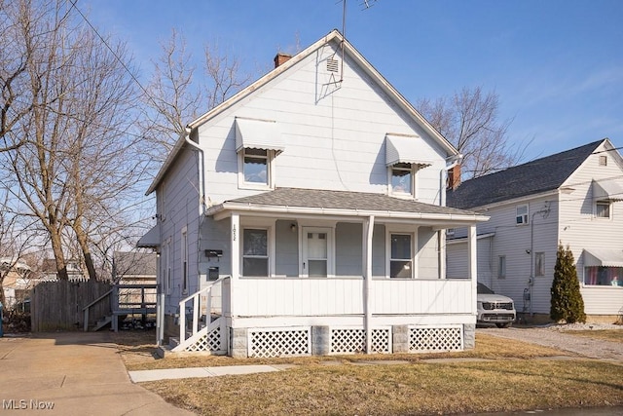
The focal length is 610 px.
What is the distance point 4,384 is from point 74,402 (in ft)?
7.67

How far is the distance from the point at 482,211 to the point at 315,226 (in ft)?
52.8

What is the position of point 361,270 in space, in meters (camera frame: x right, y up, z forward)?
(1.38, -1.71, 16.72)

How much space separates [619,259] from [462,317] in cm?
1336

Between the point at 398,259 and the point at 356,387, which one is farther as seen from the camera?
the point at 398,259

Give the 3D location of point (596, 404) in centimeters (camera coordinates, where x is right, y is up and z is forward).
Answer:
(468, -323, 1000)

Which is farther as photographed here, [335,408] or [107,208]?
[107,208]

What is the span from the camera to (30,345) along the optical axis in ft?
55.8

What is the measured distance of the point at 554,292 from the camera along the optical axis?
968 inches

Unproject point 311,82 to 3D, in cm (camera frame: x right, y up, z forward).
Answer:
(1, 347, 1681)

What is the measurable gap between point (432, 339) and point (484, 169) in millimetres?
30319

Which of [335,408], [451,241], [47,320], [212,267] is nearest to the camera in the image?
[335,408]

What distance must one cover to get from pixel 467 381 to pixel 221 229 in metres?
7.29

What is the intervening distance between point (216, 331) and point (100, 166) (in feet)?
41.9

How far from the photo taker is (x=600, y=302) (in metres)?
25.9

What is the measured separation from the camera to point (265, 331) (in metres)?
14.0

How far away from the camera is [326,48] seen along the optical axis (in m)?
17.0

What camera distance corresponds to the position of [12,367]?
1240cm

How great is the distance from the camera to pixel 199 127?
50.5ft

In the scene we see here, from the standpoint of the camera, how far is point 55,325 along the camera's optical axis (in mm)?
22844

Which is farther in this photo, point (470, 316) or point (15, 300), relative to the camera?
point (15, 300)

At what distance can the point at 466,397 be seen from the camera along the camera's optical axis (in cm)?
978

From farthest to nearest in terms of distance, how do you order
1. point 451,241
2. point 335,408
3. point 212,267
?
point 451,241 → point 212,267 → point 335,408
